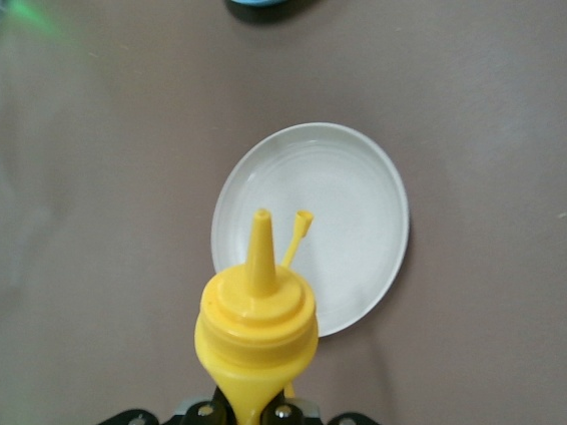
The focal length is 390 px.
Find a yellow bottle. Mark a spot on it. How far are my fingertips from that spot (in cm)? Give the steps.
Where the fingertips would meet: pixel (256, 383), depth: about 16.4 cm
Yellow bottle: pixel (255, 331), depth: about 12.1 cm
Ahead = object depth - fingertip depth = 12.1 - 16.4 = -4.3 cm
Right of the fingertips: about 0.3 cm
Down from the fingertips: about -3.2 cm
Total distance = sqrt(ahead^2 + right^2 + down^2) = sqrt((-4.3)^2 + 0.3^2 + (-3.2)^2) = 5.4 cm
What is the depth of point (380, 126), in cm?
35.8
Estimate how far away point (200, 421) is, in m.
0.11
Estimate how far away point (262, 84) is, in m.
0.44
